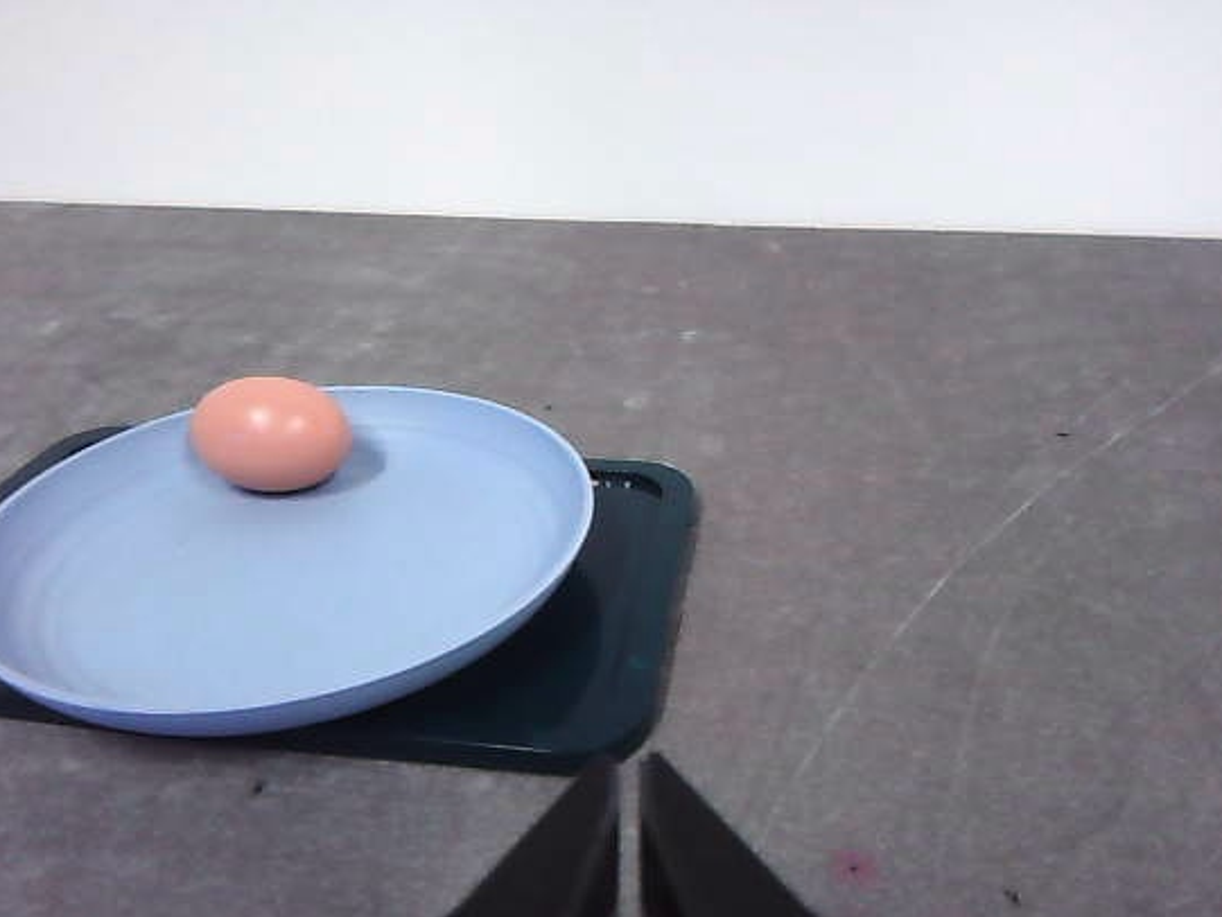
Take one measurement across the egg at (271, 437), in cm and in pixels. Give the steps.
Actual span ~ 4.2 cm
Edge pixels: (271, 378), (271, 491)
Span in pixels = 491 - 378 = 113 px
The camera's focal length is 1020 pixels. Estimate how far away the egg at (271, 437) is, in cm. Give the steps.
Distance = focal length * actual span / span in pixels = 1020 * 4.2 / 113 = 37.9 cm
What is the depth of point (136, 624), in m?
0.325
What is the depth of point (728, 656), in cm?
32.0
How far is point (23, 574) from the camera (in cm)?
33.1
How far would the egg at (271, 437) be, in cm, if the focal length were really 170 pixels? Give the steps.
Distance = focal length * actual span / span in pixels = 170 * 4.2 / 113 = 6.3 cm
